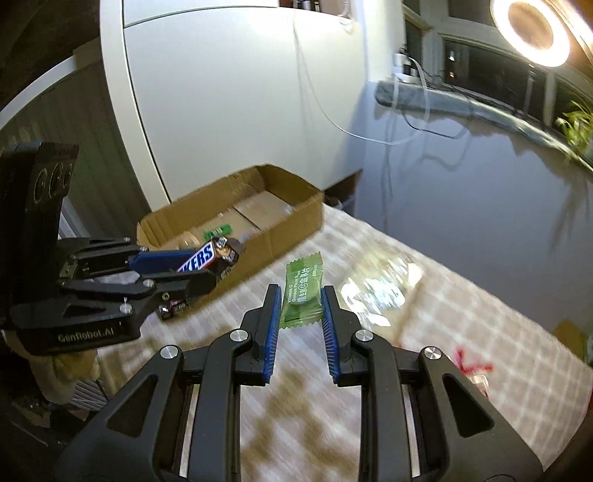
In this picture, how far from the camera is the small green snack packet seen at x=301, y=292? 11.9 centimeters, roughly.
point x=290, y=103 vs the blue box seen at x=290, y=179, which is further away I don't see the blue box anywhere in the frame.
